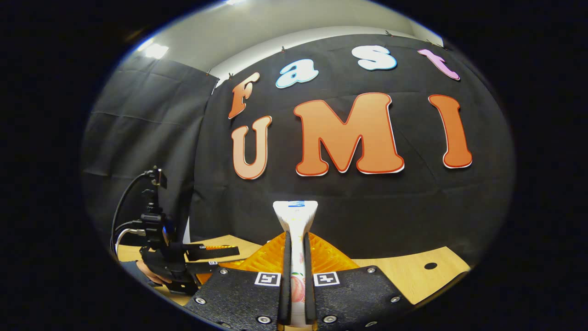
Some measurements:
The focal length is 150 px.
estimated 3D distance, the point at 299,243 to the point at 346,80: 59.3 cm
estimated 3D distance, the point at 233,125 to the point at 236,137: 10.5 cm
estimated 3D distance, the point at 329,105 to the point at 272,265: 52.9 cm
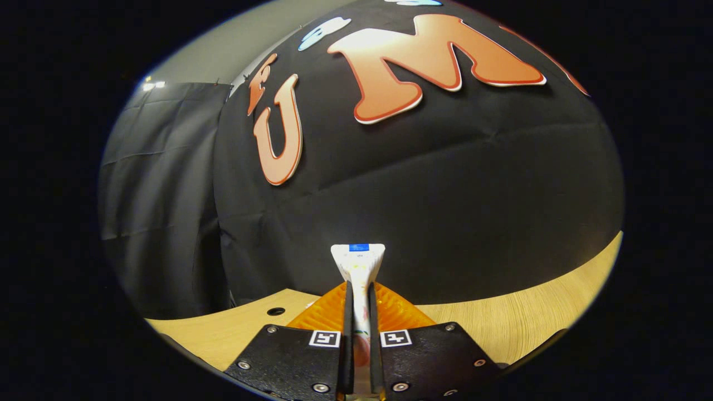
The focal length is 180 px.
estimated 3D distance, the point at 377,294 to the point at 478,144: 22.3 cm
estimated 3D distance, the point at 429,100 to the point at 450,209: 17.8 cm
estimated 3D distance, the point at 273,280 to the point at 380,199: 53.2 cm
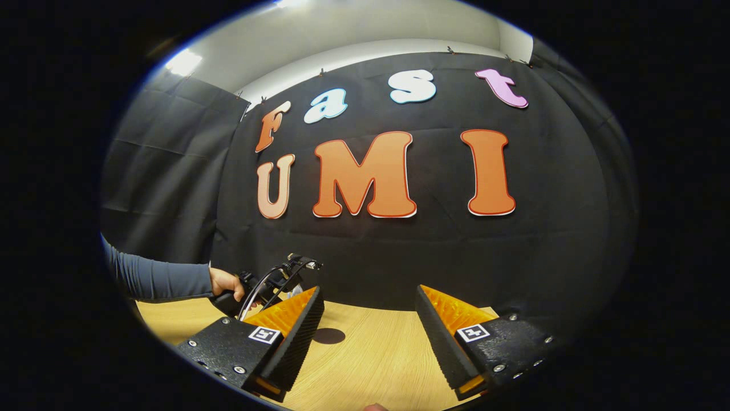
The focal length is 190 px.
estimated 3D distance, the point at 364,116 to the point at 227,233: 93.6 cm
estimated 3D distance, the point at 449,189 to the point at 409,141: 20.0 cm
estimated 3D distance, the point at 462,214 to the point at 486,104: 44.0 cm
